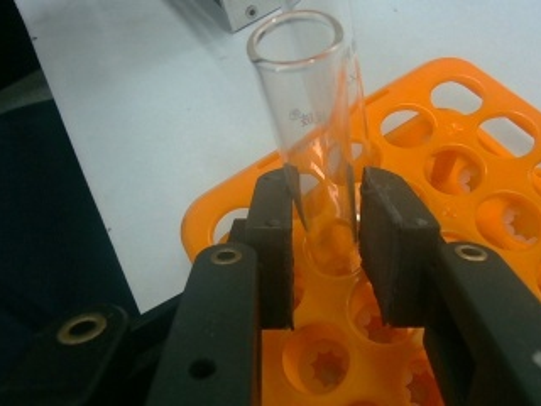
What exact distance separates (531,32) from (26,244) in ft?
1.115

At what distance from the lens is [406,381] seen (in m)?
0.089

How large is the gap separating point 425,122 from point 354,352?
0.081 m

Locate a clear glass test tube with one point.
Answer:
(315, 110)

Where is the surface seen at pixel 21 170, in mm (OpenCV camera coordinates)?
(-187, -25, 290)

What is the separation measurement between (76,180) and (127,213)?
104 mm

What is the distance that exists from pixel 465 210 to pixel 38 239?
0.862 ft

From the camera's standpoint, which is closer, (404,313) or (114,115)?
(404,313)

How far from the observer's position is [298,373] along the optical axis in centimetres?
9.6

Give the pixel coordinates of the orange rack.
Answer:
[482,127]

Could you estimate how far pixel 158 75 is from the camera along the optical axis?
0.240 metres

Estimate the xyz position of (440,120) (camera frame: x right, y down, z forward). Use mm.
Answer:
(58, -28, 122)

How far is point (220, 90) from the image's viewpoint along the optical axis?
8.73 inches

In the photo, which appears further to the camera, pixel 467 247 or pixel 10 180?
pixel 10 180

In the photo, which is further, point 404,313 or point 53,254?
point 53,254

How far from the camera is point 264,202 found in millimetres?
86

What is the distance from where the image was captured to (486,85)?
0.125 meters

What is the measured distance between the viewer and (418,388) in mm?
91

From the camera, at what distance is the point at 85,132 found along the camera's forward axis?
228 mm
